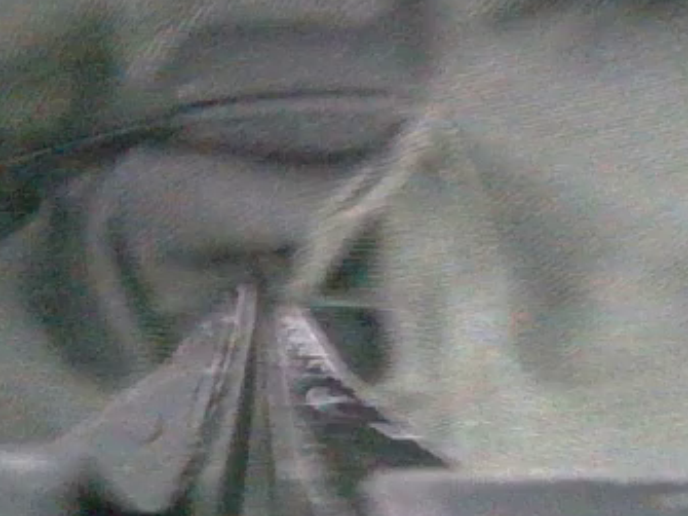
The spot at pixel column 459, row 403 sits 0.166 metres from the camera.
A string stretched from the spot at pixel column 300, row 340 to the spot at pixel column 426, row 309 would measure 0.047 metres.
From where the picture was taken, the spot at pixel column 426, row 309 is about 0.161 metres away.
